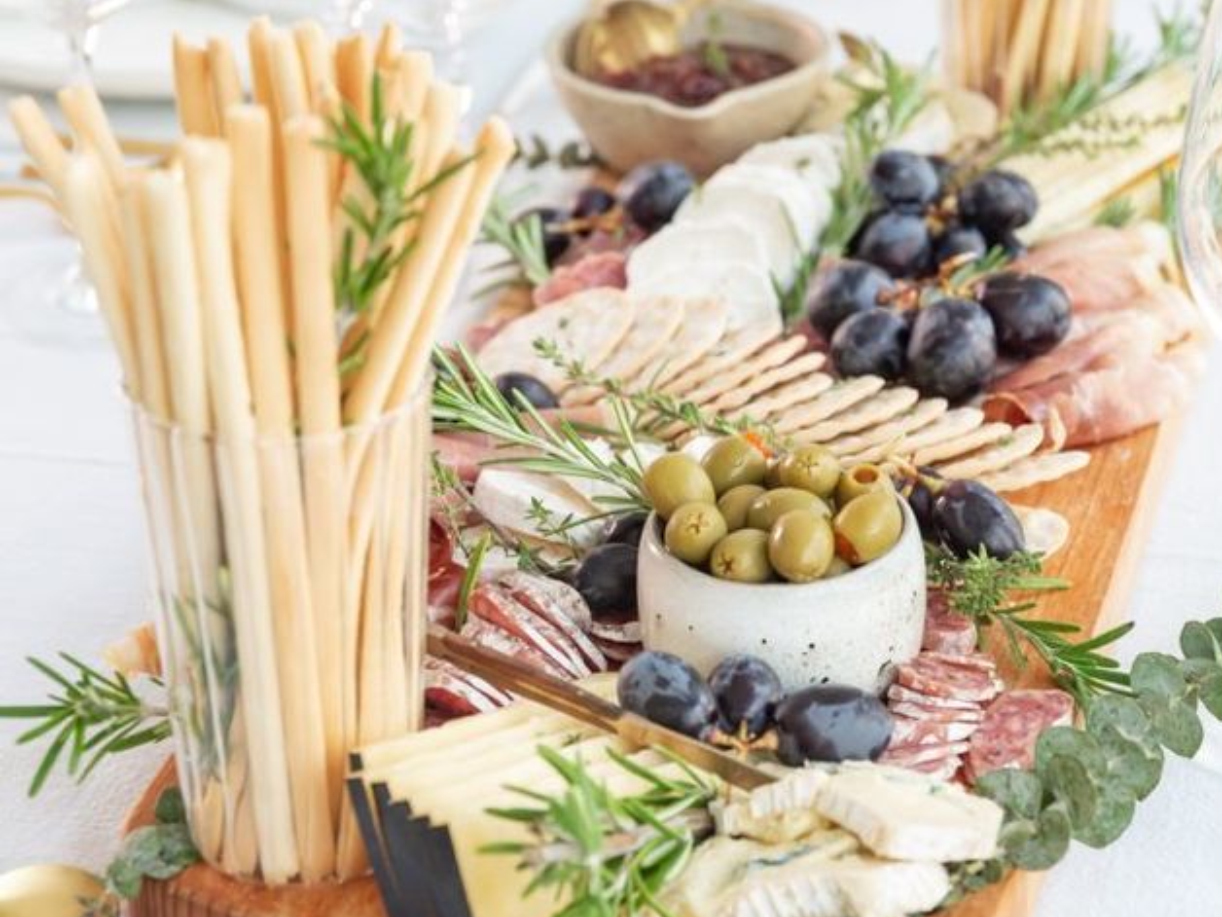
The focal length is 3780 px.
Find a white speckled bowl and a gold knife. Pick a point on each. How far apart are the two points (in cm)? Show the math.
White speckled bowl: at (789, 614), depth ≈ 105.3 cm
Gold knife: at (596, 711), depth ≈ 104.0 cm
Gap across the image ≈ 5.9 cm
Depth gap = 105.3 − 104.0 = 1.3 cm
Total distance = √(gap across the image² + depth gap²) = √(5.9² + 1.3²) = 6.0 cm
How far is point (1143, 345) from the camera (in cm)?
127.4
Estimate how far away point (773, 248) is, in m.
1.344
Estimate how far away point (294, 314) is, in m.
0.951
